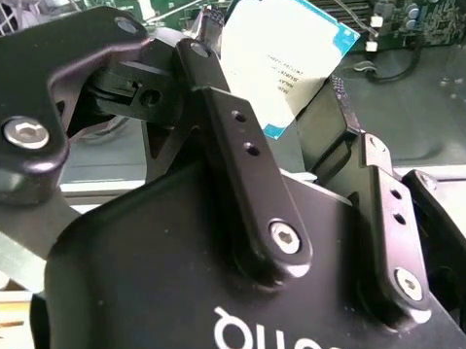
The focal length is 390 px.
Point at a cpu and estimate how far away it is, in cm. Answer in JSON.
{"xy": [290, 49], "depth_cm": 12.9}
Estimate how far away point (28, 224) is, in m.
0.06
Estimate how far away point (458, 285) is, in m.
0.09
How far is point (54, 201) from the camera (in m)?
0.07
